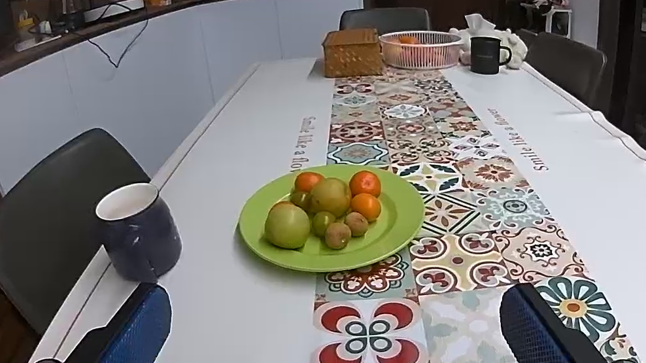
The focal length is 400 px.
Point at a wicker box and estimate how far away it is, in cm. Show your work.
Position in the image: (352, 50)
Opposite edges: (324, 54), (380, 50)
Size in pixels = sqrt((380 - 324)^2 + (54 - 50)^2) = 56 px
Actual size: about 15.1 cm
Depth = focal length * actual size / size in pixels = 400 * 15.1 / 56 = 107.9 cm
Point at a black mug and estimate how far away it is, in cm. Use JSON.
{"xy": [487, 50], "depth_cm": 100.9}
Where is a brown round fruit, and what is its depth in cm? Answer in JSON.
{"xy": [338, 233], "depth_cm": 42.5}
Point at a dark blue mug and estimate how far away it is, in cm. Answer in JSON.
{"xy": [138, 230], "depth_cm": 37.8}
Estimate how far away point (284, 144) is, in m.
0.711
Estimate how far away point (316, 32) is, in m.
2.062
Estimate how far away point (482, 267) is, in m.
0.390
